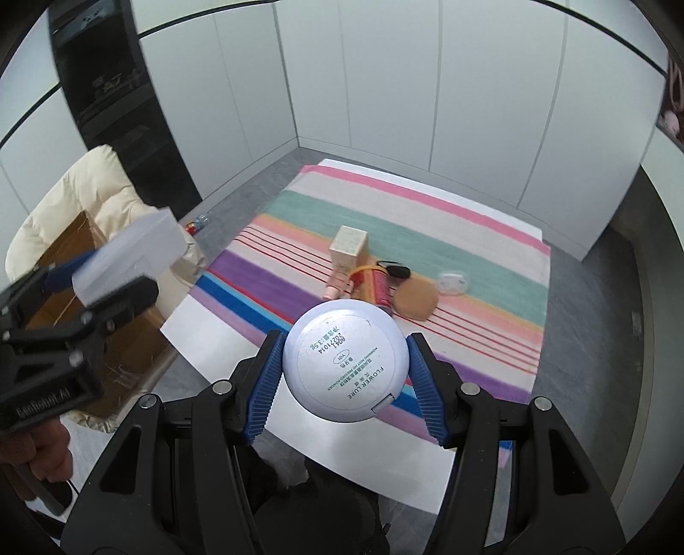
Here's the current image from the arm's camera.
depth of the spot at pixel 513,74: 599 millimetres
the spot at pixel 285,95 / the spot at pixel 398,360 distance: 1655 millimetres
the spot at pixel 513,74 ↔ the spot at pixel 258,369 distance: 1111 millimetres
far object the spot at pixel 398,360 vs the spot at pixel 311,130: The spot at pixel 311,130
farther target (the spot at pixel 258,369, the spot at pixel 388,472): The spot at pixel 388,472
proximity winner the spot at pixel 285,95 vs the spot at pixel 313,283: The spot at pixel 313,283
